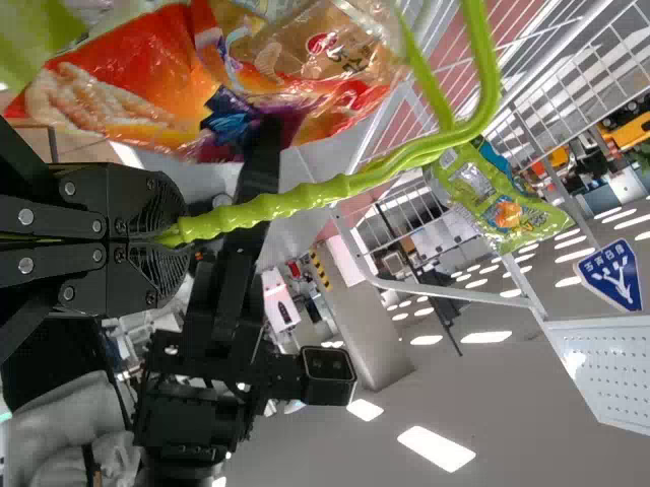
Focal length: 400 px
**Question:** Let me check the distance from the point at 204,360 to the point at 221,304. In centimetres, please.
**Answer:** 5.9 centimetres.

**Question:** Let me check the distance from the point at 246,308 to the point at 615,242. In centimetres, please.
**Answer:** 311.7 centimetres.

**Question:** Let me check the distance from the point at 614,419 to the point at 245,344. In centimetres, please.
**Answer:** 65.0 centimetres.

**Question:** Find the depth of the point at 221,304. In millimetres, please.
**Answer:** 272 millimetres.

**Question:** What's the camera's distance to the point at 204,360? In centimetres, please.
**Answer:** 30.2 centimetres.

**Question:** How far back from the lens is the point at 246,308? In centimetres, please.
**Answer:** 29.0 centimetres.

